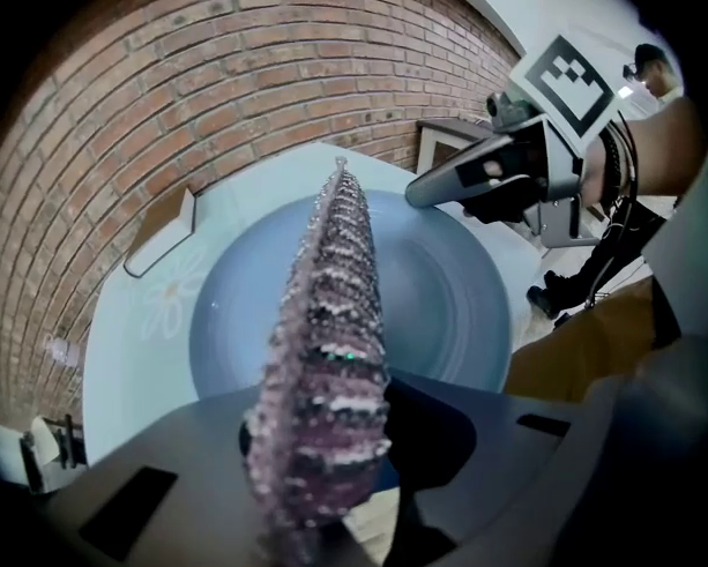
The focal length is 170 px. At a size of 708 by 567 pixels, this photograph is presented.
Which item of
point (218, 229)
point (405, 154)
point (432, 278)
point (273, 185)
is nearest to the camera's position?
point (432, 278)

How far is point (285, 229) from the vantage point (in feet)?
0.628

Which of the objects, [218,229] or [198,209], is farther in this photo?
[198,209]

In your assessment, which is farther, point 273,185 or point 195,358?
point 273,185

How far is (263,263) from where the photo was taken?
17.5 centimetres

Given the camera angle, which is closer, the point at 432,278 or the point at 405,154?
the point at 432,278

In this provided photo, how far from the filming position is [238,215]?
0.259 metres

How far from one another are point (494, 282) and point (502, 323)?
3.3 centimetres

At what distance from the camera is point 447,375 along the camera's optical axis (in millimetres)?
105

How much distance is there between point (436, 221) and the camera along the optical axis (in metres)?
0.157

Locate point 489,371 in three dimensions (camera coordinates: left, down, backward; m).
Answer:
(-0.090, 0.059, -0.092)

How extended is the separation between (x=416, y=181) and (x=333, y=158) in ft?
0.967

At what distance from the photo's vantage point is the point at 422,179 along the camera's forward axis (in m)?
0.142

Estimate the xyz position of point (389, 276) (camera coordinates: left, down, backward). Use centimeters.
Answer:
(-3.4, -0.7, -16.1)

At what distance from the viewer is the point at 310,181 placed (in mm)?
292

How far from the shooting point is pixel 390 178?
271 millimetres

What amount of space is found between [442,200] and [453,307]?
0.313 ft

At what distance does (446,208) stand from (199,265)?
1.187 ft

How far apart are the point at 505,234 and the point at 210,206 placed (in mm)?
542

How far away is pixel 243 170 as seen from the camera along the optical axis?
1.297ft

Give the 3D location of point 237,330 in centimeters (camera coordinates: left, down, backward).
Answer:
(10.5, 4.3, -13.7)

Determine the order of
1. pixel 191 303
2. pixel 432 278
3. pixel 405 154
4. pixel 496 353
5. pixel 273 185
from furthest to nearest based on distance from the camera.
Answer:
1. pixel 405 154
2. pixel 273 185
3. pixel 191 303
4. pixel 432 278
5. pixel 496 353

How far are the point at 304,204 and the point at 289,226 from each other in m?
0.032
